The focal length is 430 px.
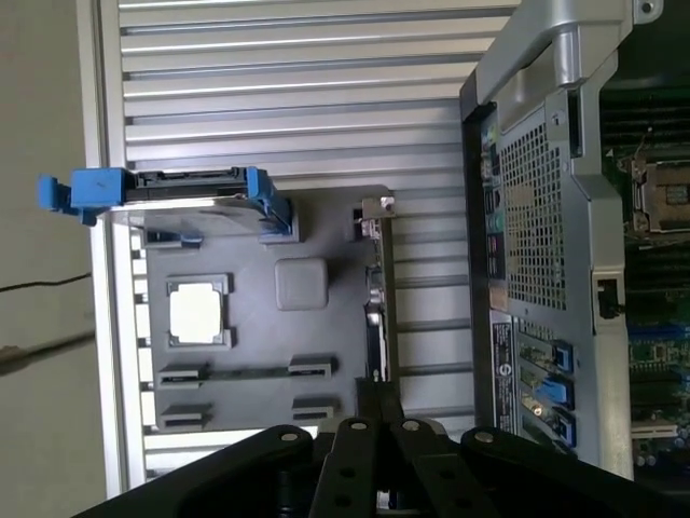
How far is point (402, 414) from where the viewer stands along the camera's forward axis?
5.21 inches

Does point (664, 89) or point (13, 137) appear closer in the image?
point (664, 89)

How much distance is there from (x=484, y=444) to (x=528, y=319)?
20.2cm

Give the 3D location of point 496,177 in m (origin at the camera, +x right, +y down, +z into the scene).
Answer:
(0.117, -0.067, 0.329)

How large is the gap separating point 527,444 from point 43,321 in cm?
144.1

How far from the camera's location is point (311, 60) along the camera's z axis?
37.8 centimetres

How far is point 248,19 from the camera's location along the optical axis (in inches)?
14.84

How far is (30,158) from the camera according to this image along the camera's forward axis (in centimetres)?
121.1

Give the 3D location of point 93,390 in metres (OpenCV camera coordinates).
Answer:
(-0.713, 0.357, 1.193)

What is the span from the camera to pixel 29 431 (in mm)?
1199

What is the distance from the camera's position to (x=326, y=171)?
379mm

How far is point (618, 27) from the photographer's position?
21.1 cm

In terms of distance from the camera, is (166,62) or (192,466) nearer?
(192,466)

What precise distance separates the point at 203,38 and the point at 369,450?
393 mm

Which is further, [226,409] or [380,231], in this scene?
[226,409]

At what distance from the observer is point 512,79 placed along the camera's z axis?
301 mm

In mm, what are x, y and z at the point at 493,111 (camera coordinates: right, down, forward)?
(114, -118, 328)

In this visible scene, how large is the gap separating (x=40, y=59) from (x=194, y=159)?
1.211 metres

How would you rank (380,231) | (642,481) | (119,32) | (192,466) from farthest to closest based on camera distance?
(119,32)
(642,481)
(380,231)
(192,466)

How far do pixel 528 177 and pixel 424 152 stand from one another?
0.123m

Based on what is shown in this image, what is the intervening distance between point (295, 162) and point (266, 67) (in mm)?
89

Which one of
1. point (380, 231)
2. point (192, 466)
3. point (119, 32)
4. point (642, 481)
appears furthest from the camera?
point (119, 32)

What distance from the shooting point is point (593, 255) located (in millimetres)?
209
